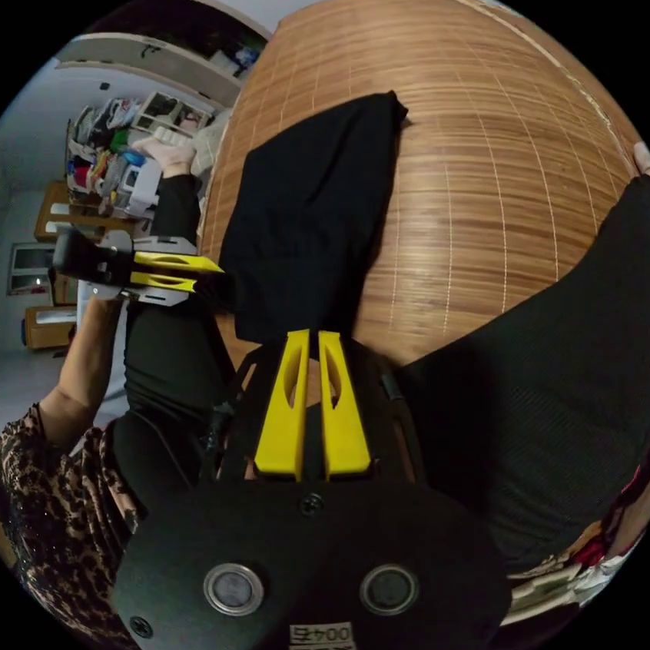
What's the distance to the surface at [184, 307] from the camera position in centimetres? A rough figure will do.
about 38 cm
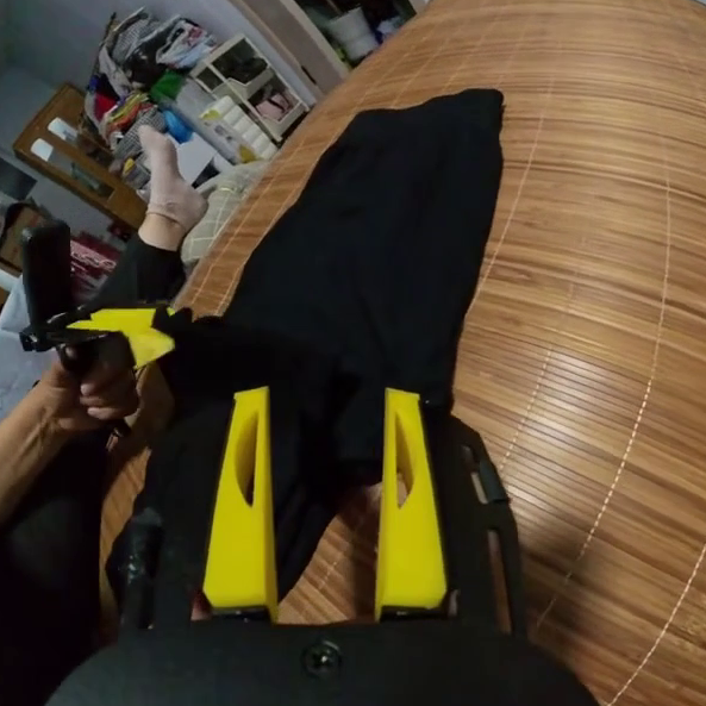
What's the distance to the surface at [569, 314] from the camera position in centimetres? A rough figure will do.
about 20 cm
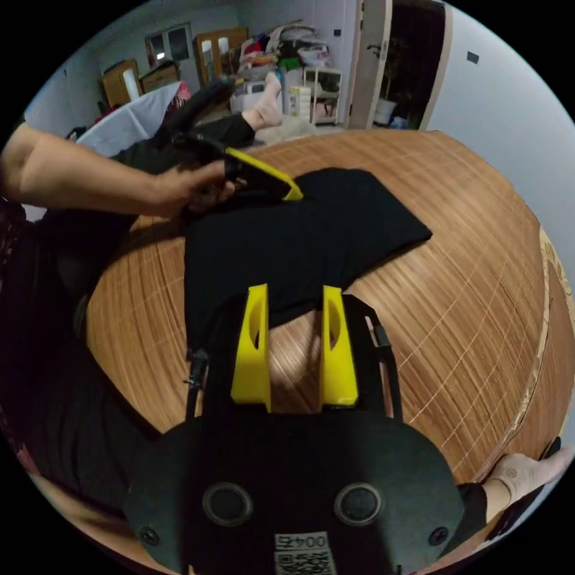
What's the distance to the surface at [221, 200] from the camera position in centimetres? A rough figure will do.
about 28 cm
